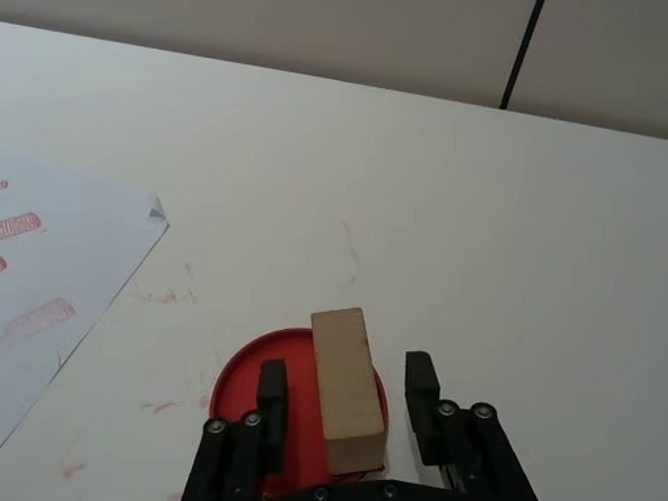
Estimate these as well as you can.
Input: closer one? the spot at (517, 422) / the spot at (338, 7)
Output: The spot at (517, 422).
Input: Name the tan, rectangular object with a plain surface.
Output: A wooden block
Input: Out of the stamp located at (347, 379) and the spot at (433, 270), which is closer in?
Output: The stamp located at (347, 379).
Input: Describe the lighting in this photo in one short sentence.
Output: The lighting is soft and fairly dim, with no harsh glare.
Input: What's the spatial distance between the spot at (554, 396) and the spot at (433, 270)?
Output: About 73 mm.
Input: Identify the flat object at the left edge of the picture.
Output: A sheet of white paper with red marks
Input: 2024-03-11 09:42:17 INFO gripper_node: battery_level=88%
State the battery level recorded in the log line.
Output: 88%
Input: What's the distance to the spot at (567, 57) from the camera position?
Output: About 290 mm.
